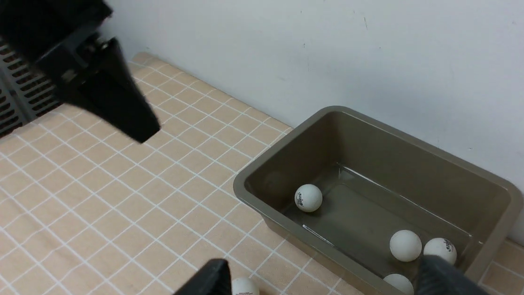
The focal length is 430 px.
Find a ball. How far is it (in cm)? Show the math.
Location: (406, 243)
Opposite edges: (389, 246), (421, 246)
Apparent size = 421 − 389 = 32 px
True size ≈ 4.0 cm
Depth = focal length × true size / apparent size = 430 × 4.0 / 32 = 53.8 cm
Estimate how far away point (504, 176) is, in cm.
53.6
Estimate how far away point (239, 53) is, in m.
0.736
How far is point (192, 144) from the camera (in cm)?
72.6
